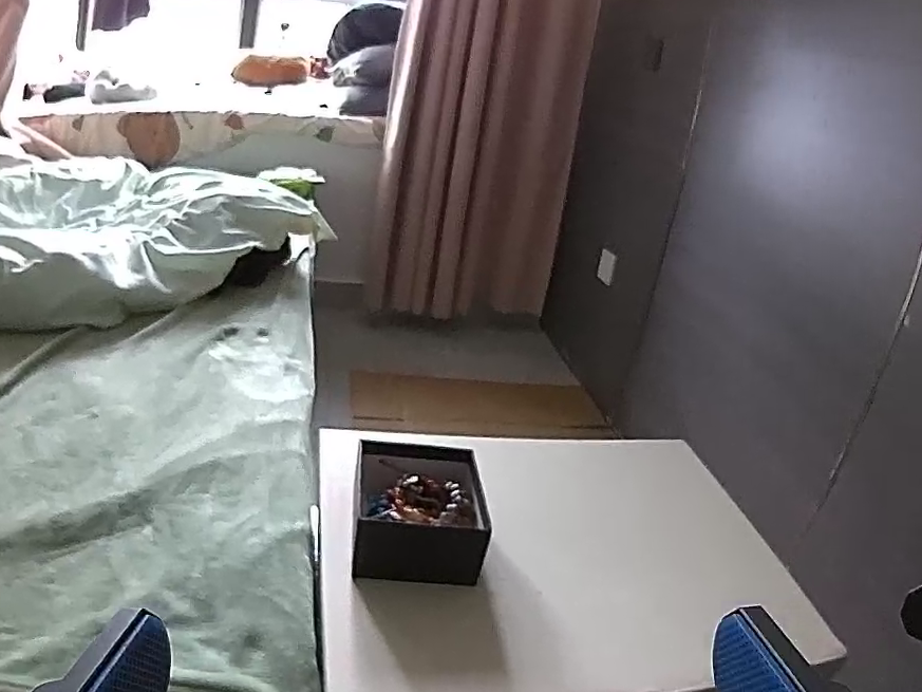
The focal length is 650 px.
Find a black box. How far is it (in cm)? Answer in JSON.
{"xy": [406, 552], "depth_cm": 48.4}
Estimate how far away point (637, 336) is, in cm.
155.5
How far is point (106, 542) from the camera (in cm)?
47.8
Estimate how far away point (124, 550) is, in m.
0.47
